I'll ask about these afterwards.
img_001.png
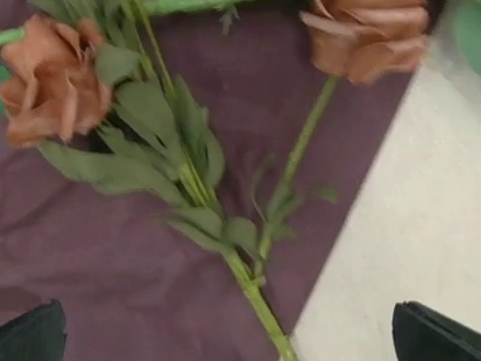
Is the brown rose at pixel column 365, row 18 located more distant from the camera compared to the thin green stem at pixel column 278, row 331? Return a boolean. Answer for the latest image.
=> False
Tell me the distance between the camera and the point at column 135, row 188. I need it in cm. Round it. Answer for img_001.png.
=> 24 cm or so.
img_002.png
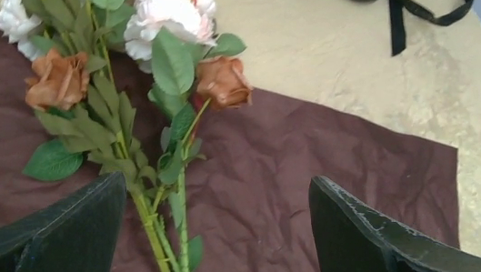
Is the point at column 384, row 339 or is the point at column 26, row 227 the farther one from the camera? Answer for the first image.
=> Farther: the point at column 384, row 339
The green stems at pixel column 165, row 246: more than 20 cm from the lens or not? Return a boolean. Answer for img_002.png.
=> True
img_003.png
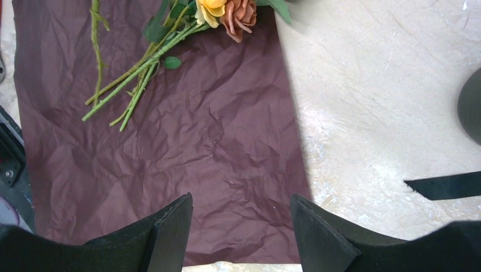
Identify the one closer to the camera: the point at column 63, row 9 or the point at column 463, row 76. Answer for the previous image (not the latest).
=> the point at column 63, row 9
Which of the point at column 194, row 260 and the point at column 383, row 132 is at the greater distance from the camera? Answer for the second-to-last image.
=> The point at column 383, row 132 is the more distant one.
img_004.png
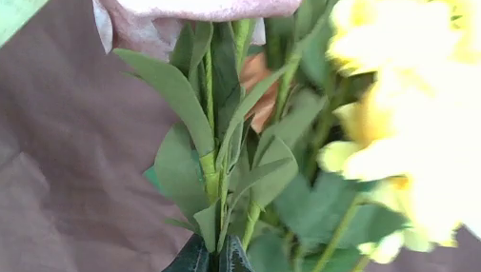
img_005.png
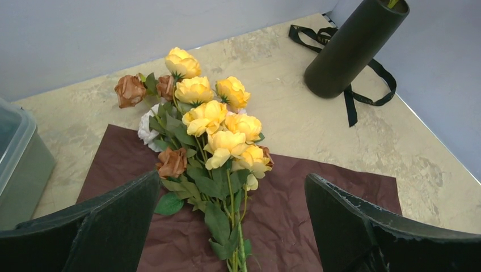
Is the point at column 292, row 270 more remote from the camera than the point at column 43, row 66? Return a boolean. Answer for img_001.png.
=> True
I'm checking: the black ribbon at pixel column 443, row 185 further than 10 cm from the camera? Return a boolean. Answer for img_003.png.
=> True
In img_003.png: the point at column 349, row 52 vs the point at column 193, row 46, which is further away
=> The point at column 193, row 46 is further.
